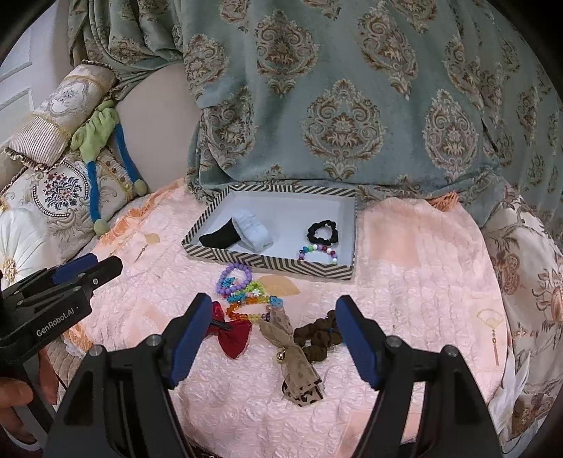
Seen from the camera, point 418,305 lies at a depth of 25.9 cm.
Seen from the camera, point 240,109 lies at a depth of 53.3 cm.
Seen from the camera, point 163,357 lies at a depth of 6.5 cm.
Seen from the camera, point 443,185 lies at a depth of 41.6 cm.
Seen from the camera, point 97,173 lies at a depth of 65.2 cm.
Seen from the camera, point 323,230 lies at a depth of 42.3 cm.
